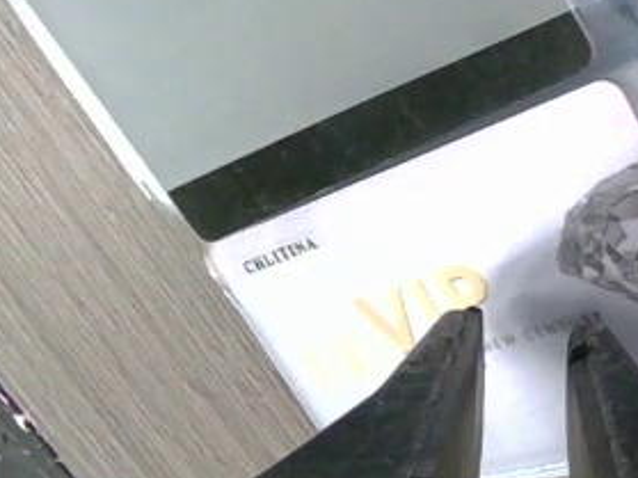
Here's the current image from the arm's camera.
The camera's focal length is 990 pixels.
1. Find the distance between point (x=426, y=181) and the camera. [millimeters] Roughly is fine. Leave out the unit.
146
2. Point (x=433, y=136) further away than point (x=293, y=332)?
No
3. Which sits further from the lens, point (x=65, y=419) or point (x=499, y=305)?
point (x=65, y=419)
